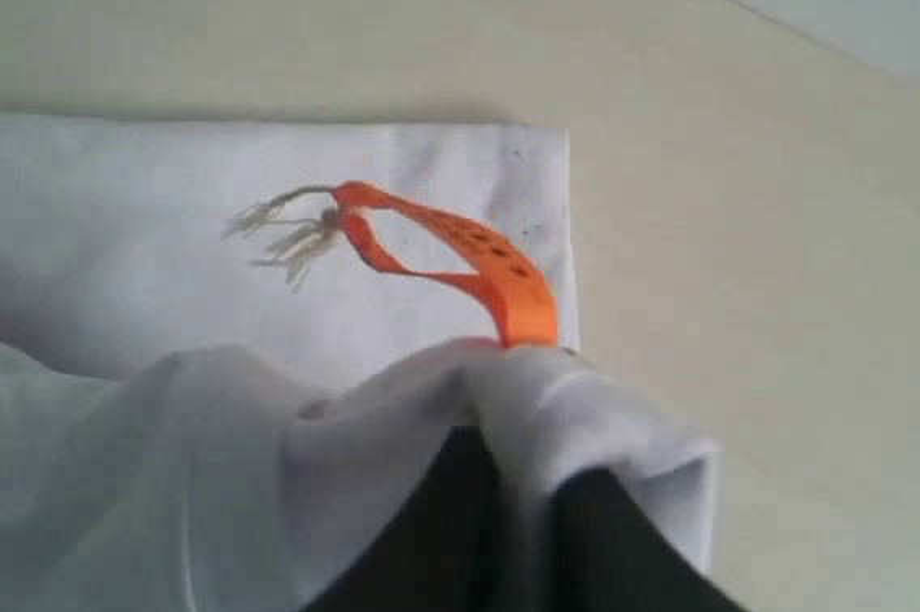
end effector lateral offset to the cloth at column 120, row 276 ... Left by 109 millimeters.
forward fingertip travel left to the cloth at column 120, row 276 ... 110 millimeters.
